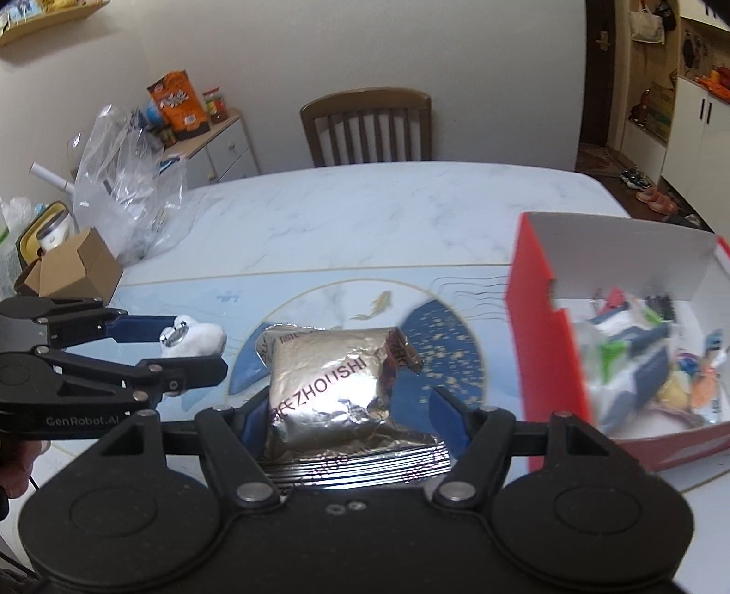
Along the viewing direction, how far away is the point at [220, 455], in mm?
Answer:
64 millimetres
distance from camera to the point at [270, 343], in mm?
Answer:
145 millimetres
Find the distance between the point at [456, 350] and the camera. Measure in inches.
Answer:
12.3 inches
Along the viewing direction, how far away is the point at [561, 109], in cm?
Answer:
97.6 centimetres
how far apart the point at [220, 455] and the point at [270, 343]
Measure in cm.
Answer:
8.2 centimetres
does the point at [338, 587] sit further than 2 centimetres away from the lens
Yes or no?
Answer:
Yes
